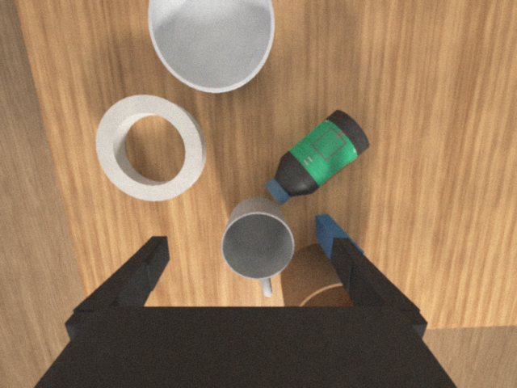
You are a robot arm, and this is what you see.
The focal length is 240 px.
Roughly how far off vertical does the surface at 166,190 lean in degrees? 90
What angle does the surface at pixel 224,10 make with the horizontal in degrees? 0
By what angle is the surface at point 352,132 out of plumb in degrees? 84
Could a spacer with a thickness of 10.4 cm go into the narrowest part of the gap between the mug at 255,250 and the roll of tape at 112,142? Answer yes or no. no
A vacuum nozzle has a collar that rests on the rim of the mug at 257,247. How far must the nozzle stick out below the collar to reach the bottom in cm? 6.3
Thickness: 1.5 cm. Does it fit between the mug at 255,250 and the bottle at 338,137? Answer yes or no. no
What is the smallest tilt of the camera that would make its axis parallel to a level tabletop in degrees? 76
